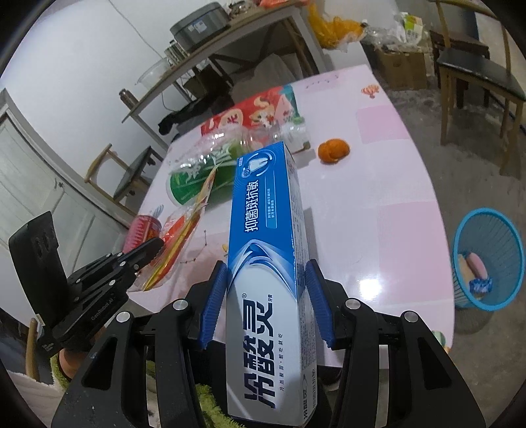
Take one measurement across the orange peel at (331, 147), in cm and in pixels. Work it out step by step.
Real span: about 3.0 cm
Edges: (327, 139), (339, 161)
Span in pixels = sqrt((339 - 327)^2 + (161 - 139)^2) = 25 px
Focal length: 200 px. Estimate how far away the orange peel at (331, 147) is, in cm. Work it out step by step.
Distance from the camera = focal length * real span / span in pixels = 200 * 3.0 / 25 = 24.0 cm
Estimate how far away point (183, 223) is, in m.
0.183
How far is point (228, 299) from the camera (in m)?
0.112
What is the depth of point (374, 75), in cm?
107.7
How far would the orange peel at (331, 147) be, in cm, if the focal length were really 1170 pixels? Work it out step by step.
Distance from the camera = focal length * real span / span in pixels = 1170 * 3.0 / 25 = 140.4 cm
